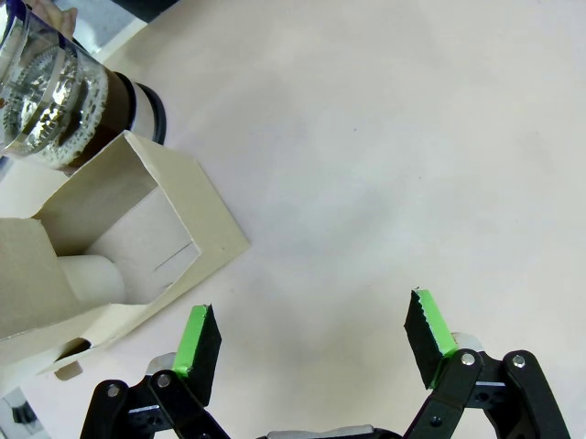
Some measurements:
Tell me the distance from the viewpoint to pixel (263,206). A rough figure will do.
Answer: approx. 24 cm
Depth estimate for pixel (499,248), please. A rough figure will do.
Answer: approx. 22 cm
Going by depth from the camera, is pixel (269,177) the nearer one relative to the dark drink? Return a boolean.
Answer: false
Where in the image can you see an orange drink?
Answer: I'd need a view that shows the orange drink, and this one doesn't.
